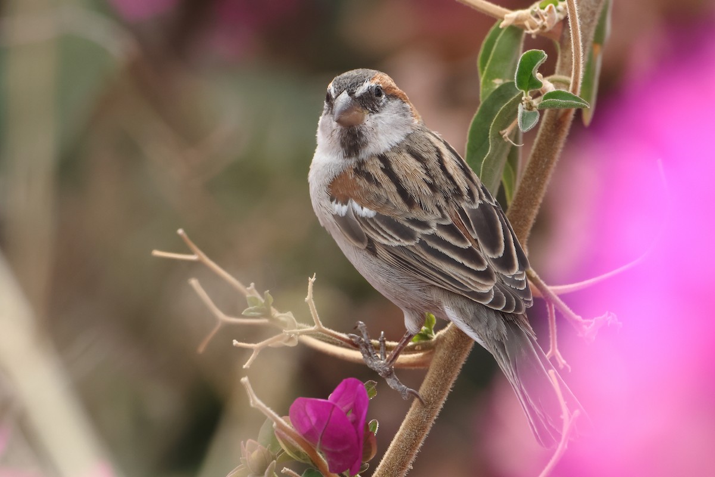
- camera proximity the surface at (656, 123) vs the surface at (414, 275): The surface at (414, 275)
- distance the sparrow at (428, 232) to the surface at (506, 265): 3.9 cm
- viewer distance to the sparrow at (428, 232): 38.4 cm
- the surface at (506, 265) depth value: 35.2 cm
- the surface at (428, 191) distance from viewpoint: 38.7 cm
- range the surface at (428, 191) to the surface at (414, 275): 2.9 cm
